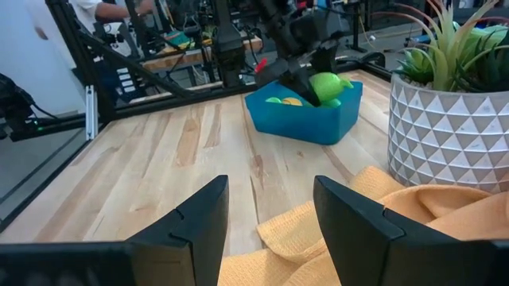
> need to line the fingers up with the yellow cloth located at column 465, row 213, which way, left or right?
right
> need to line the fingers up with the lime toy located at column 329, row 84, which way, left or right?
right
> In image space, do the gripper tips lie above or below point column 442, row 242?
above
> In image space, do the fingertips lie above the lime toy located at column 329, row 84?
no
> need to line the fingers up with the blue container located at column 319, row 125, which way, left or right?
right
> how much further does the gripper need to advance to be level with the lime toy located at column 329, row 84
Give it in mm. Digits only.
323
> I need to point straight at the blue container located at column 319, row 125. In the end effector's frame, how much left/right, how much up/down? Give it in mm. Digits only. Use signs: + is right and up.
(91, -61)
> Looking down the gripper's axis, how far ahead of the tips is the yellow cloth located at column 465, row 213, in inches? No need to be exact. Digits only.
4
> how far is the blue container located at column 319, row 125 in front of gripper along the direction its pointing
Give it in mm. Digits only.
290
